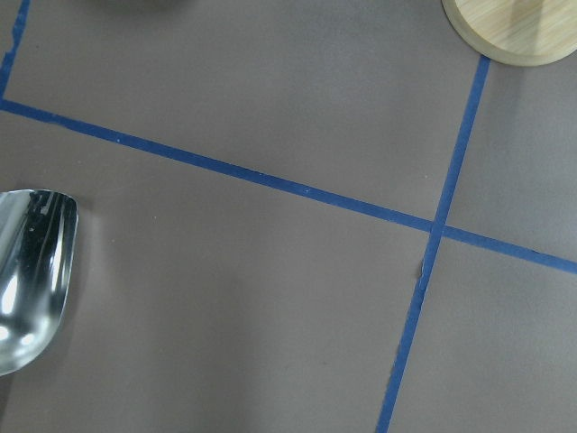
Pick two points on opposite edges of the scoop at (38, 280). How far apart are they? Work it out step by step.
Real span ≈ 13.4 cm
Endpoints: (38, 189), (38, 354)
Apparent span = 354 − 189 = 165 px
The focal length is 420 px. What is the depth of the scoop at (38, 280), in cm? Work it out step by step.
Distance = focal length × real span ÷ apparent span = 420 × 13.4 ÷ 165 = 34.1 cm
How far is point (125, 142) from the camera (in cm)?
36.2
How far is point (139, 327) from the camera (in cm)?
35.9
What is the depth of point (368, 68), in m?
0.366
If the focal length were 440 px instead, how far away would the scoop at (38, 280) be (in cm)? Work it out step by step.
Distance = focal length × real span ÷ apparent span = 440 × 13.4 ÷ 165 = 35.7 cm
